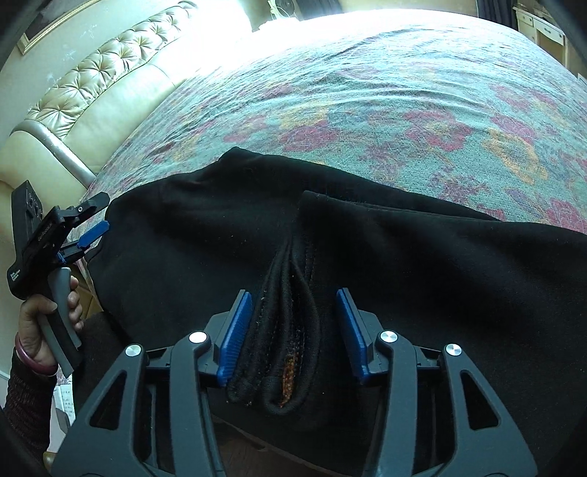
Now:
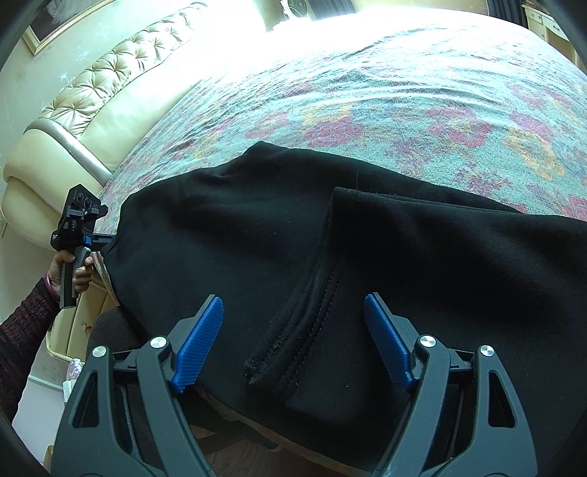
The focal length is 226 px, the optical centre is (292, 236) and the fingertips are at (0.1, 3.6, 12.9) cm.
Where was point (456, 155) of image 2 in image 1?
[432, 159]
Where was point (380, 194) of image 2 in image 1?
[348, 201]
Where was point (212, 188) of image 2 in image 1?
[188, 194]
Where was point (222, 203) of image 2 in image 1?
[198, 209]
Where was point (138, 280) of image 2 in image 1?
[121, 286]
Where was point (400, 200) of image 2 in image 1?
[367, 207]
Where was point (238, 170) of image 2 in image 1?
[212, 176]
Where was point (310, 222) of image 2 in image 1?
[280, 227]
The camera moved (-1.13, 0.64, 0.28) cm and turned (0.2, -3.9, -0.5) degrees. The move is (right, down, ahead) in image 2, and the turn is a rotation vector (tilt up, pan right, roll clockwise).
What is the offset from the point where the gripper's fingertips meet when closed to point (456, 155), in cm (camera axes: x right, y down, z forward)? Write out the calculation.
Match in image 1: (432, 159)
Lens distortion: too large to triangulate
Depth ≈ 15.8 cm
Right of the camera ≈ 15.1 cm
Down from the camera ≈ -7.5 cm
From the fingertips = (right, down, depth) − fingertips = (15.1, -7.5, 15.8) − (0.1, 3.6, 12.9) = (15.0, -11.1, 2.9) cm
Would closing now pinch that exact spot? no
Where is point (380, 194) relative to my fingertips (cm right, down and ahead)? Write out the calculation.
Match in image 1: (348, 201)
Lens distortion: too large to triangulate
Depth ≈ 14.2 cm
Right of the camera ≈ 5.9 cm
Down from the camera ≈ -2.8 cm
From the fingertips = (right, down, depth) − fingertips = (5.9, -2.8, 14.2) − (0.1, 3.6, 12.9) = (5.8, -6.4, 1.3) cm
Would closing now pinch that exact spot? no
